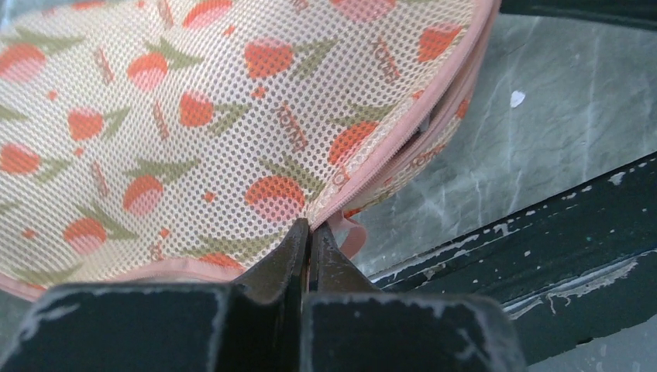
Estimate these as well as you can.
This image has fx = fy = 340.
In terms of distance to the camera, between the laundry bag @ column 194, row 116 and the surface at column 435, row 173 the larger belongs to the surface at column 435, row 173.
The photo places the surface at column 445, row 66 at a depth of 14.1 centimetres.
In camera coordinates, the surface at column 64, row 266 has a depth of 19.2 centimetres.
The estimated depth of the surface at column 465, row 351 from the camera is 3.1 centimetres.
